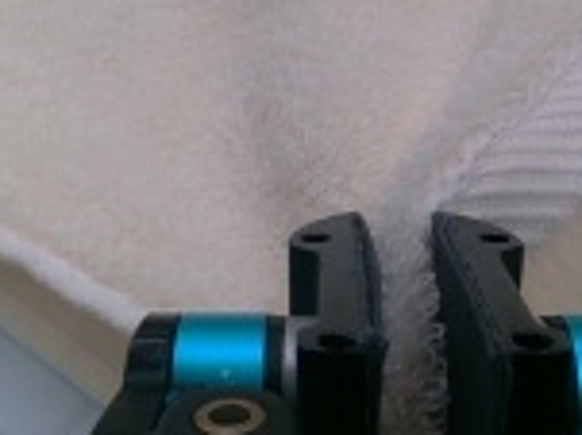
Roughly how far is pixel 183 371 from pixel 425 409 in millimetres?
31

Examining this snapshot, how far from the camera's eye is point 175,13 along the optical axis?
0.676 feet

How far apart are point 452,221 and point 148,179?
0.087 m

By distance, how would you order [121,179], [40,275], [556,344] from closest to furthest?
[556,344] → [40,275] → [121,179]

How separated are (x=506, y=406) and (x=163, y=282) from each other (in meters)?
0.101

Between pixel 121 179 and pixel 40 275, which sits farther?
pixel 121 179

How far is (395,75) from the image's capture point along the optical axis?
0.191 metres

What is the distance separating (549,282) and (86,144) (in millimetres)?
103

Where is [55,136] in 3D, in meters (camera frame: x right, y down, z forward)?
(-0.052, -0.018, 0.187)

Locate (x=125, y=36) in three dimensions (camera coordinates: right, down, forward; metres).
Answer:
(-0.039, -0.043, 0.203)

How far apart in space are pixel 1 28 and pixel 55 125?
0.034 meters

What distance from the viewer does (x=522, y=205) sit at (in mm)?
137

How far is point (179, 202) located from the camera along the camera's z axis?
0.581ft

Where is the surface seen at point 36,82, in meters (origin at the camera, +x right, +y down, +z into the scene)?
(-0.059, -0.031, 0.196)

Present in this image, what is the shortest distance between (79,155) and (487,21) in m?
0.100

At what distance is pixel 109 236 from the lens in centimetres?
17.3

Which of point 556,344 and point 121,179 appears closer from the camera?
point 556,344

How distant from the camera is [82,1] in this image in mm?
209

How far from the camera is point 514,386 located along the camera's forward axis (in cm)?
7.6

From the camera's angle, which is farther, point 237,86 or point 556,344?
point 237,86

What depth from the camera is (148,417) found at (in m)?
0.077

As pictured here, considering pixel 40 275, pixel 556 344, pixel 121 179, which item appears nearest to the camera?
pixel 556 344

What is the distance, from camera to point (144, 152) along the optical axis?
0.185 meters
